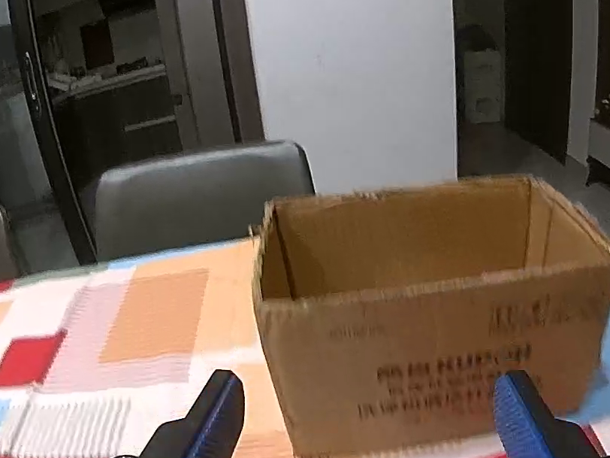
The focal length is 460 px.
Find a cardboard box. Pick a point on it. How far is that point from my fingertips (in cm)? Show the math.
Where the fingertips would meet: pixel (367, 379), depth ≈ 13.1 cm
Cardboard box: pixel (393, 305), depth ≈ 25.5 cm
Ahead = object depth - fingertip depth = 25.5 - 13.1 = 12.4 cm
Right of the fingertips ≈ 1.4 cm
Down from the fingertips ≈ -0.9 cm
Straight-line distance = √(ahead² + right² + down²) = √(12.4² + 1.4² + (-0.9)²) = 12.5 cm
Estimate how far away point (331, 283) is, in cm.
41.5
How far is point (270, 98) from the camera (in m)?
1.27
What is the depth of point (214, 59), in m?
1.28
